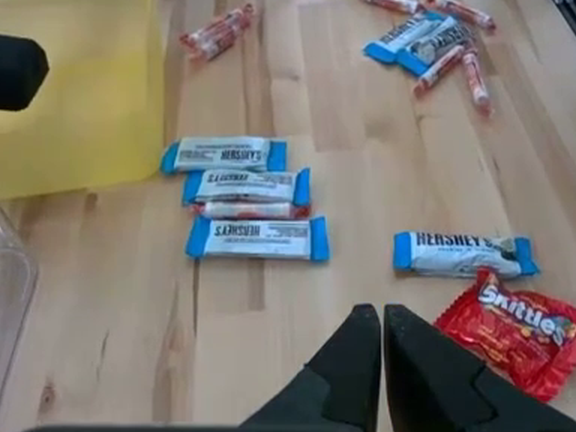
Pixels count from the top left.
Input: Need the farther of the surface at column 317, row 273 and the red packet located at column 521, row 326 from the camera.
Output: The surface at column 317, row 273
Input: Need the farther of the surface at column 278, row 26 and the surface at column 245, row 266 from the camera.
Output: The surface at column 278, row 26
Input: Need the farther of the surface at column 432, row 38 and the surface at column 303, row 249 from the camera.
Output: The surface at column 432, row 38
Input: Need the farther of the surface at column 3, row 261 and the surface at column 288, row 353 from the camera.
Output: The surface at column 3, row 261
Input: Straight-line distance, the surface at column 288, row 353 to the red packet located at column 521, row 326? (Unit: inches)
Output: Roughly 5.5 inches
